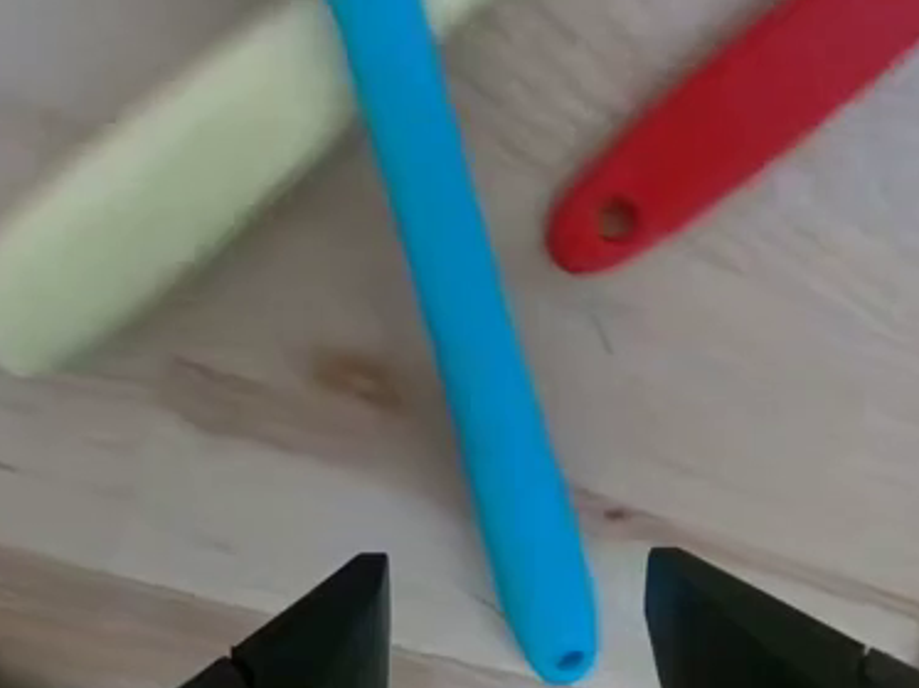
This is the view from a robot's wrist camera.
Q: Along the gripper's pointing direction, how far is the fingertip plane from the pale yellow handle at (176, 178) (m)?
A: about 0.013 m
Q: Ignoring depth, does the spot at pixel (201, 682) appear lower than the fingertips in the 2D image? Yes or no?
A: yes
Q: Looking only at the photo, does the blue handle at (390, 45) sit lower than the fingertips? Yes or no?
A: no
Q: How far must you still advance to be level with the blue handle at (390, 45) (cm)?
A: about 0.7 cm
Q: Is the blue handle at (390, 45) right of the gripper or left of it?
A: left
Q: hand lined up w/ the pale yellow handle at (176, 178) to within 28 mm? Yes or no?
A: no
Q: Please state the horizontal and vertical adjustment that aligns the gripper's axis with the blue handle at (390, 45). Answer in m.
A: 0.016 m left, 0.067 m up
